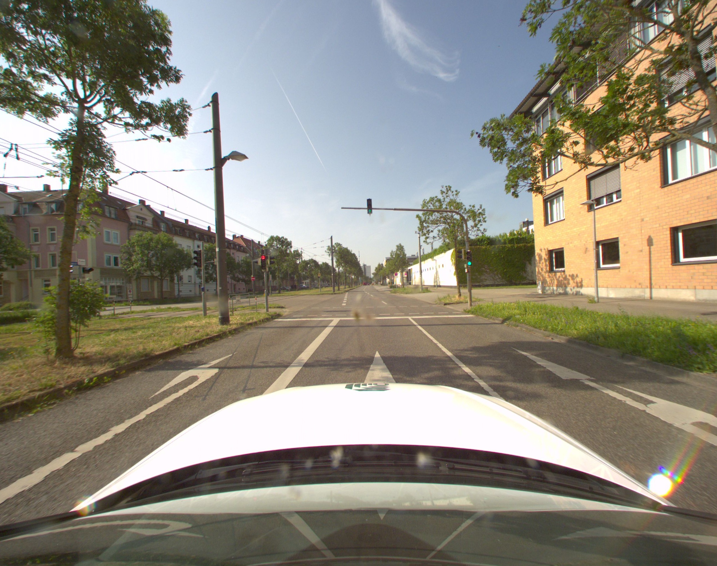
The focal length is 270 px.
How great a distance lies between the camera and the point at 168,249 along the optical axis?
35196 mm

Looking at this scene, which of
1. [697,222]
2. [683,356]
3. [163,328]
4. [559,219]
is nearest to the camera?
[683,356]

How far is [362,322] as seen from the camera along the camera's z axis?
34.0 feet

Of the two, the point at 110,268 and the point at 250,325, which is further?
the point at 110,268

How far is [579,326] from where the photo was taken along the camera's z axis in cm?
663

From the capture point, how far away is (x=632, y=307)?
33.3 feet

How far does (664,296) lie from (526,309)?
6745 mm

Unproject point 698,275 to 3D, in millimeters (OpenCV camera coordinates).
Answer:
(12791, -215, 10232)

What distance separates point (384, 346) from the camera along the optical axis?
6.17 m

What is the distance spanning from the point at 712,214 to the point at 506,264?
28.9 metres

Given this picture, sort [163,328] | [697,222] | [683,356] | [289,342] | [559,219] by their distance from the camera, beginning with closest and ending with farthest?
[683,356] → [289,342] → [163,328] → [697,222] → [559,219]

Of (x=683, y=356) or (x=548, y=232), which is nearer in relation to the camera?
(x=683, y=356)

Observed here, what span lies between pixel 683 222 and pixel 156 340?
18842 millimetres

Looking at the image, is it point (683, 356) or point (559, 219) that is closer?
point (683, 356)

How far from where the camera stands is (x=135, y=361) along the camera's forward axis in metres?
5.06

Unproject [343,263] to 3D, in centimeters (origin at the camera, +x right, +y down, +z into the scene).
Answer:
(-360, -311, 4743)

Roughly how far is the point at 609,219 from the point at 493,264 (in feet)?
80.2

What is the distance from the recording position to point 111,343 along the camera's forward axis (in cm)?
689

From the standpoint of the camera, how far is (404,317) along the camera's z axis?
37.8ft

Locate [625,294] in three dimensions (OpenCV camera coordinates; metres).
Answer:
(12.90, 0.64, 13.21)

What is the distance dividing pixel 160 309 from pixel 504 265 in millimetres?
39163

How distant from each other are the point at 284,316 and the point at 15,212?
167 feet

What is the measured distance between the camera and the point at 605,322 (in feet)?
22.7
